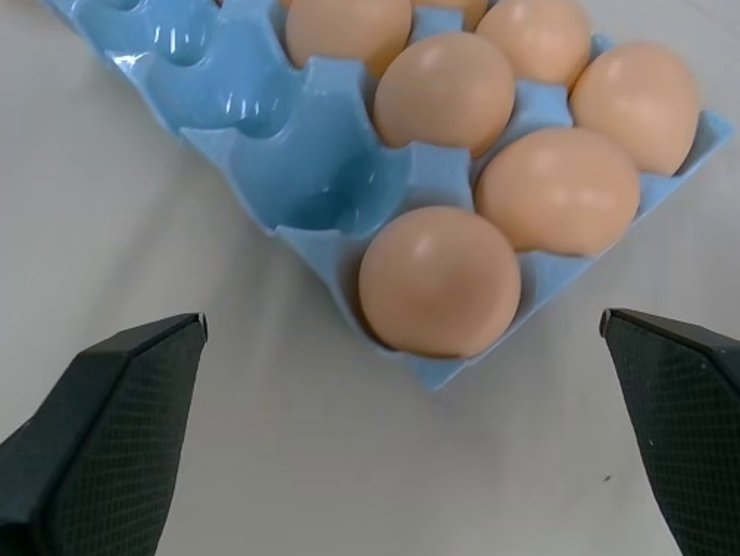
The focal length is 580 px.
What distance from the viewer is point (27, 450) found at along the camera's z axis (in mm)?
61

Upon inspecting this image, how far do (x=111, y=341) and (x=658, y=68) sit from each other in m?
0.174

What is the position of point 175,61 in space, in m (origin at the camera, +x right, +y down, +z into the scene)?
(-0.070, -0.078, 0.211)

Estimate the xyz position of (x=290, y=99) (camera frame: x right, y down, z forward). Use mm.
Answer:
(-26, -58, 189)

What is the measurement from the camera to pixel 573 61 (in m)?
0.188

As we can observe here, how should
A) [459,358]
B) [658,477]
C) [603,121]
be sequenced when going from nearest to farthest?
[658,477]
[459,358]
[603,121]

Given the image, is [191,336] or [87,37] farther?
[87,37]

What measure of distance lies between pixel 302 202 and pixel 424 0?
0.085 meters

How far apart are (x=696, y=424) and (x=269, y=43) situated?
0.560ft

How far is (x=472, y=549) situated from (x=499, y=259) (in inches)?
2.79

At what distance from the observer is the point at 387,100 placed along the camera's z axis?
17.5 centimetres

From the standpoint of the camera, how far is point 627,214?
0.500ft

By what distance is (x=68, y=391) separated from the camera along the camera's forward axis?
6.9 centimetres

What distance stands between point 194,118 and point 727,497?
0.177m

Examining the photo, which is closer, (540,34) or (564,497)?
(564,497)

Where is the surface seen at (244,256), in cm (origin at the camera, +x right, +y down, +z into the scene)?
(-3.9, -0.7, 18.3)

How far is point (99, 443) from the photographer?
64 mm

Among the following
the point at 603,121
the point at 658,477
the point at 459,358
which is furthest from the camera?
the point at 603,121

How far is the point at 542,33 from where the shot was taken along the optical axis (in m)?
0.185

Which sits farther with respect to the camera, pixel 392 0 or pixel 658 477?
pixel 392 0

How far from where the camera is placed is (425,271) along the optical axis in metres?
0.135

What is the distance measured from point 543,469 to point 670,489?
73 mm

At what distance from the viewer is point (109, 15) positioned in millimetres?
204
